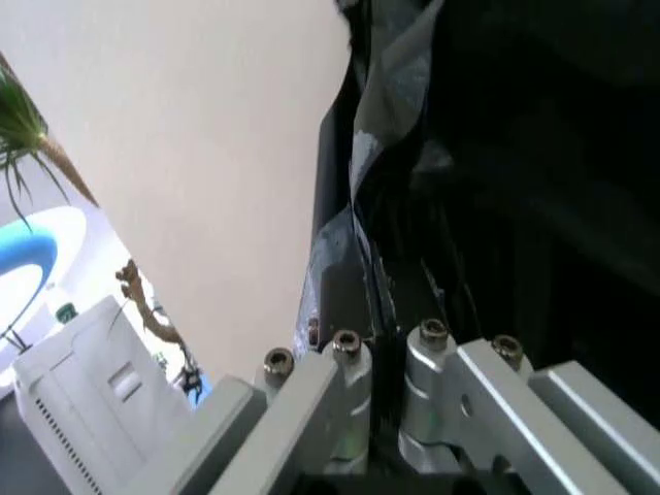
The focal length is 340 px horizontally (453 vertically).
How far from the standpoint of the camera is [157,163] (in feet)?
1.564

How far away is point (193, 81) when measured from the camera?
385mm

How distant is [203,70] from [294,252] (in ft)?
0.598

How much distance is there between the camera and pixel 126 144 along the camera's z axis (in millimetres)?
502

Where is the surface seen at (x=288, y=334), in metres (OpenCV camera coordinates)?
(-0.053, 0.087, 0.459)

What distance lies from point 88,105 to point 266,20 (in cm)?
37.9

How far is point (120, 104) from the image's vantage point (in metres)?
0.475

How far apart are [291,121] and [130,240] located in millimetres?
425

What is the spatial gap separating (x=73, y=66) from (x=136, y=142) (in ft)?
0.453

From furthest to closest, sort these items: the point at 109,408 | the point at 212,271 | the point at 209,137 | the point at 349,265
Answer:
the point at 109,408 → the point at 212,271 → the point at 209,137 → the point at 349,265

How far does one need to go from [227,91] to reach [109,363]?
0.978 m

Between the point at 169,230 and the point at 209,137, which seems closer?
the point at 209,137

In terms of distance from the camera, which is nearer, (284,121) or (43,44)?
(284,121)

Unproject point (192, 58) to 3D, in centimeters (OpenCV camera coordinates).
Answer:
(-15.1, -16.1, 37.3)

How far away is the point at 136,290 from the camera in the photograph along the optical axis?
1.050 metres

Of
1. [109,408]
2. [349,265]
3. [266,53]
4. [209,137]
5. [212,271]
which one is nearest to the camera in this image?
[349,265]

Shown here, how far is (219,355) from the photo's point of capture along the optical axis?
583mm

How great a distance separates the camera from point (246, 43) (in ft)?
1.078

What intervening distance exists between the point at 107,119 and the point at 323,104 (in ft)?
1.260

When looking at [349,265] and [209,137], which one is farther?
[209,137]

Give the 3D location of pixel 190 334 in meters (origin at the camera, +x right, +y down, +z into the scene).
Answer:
(-0.249, 0.115, 0.611)

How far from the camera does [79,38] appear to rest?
468 mm

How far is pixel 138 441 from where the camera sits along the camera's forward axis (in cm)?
103.2
